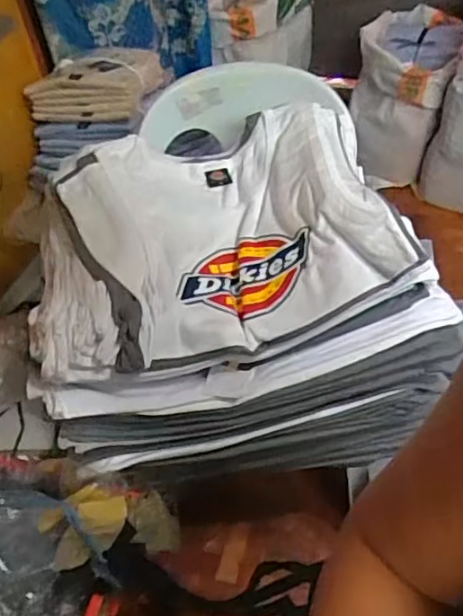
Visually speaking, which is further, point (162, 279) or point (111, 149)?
point (111, 149)

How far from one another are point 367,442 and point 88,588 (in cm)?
44.6

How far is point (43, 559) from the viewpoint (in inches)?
27.52

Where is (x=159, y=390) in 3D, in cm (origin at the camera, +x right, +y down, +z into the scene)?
(-9.6, 10.9, 78.0)

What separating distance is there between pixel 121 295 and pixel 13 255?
1.886 ft

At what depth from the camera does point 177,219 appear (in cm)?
85.3

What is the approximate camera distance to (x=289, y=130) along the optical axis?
88.7 centimetres

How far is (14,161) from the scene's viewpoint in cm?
122.2

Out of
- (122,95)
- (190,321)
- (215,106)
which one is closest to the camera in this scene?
(190,321)

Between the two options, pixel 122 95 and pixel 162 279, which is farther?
pixel 122 95

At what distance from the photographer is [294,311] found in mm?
758

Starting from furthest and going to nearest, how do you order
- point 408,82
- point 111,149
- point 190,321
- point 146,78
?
1. point 408,82
2. point 146,78
3. point 111,149
4. point 190,321

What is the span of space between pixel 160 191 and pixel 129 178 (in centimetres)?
4.8

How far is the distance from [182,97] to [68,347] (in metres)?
0.503

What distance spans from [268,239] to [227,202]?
0.355 ft

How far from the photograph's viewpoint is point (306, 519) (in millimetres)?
1259

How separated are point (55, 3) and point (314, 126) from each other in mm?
739

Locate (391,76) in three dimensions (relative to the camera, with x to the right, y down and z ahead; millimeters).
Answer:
(474, -686, 1737)

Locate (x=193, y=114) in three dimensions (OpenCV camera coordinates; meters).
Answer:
(-0.065, -0.333, 1.003)

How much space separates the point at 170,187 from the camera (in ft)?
2.875

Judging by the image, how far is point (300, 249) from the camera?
0.789 meters

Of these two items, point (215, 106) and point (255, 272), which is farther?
point (215, 106)

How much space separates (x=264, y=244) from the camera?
0.831 m
